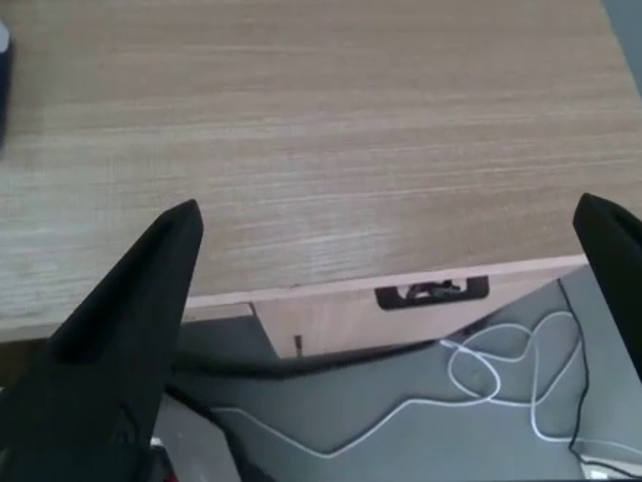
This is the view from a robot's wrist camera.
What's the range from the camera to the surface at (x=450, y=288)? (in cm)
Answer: 39.0 centimetres
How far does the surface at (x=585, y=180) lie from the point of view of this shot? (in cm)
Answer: 37.6 centimetres
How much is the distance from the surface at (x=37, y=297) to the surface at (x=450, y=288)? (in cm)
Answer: 30.1 centimetres
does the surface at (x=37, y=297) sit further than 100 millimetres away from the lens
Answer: yes
